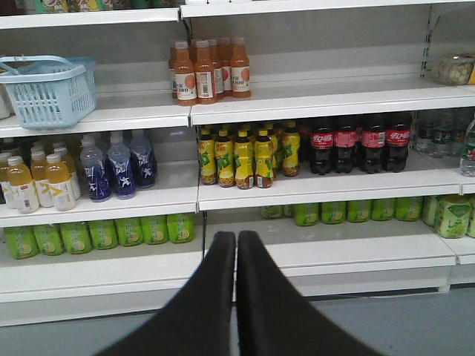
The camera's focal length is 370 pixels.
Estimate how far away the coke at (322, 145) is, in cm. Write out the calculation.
Real size: about 6.2 cm
Opposite edges: (311, 145), (331, 146)
Apparent size = sqrt((331 - 311)^2 + (146 - 145)^2) = 20 px
Depth = focal length * real size / apparent size = 370 * 6.2 / 20 = 114.7 cm
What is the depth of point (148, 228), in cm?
119.6
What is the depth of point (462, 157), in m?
1.277
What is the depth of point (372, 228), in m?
1.244
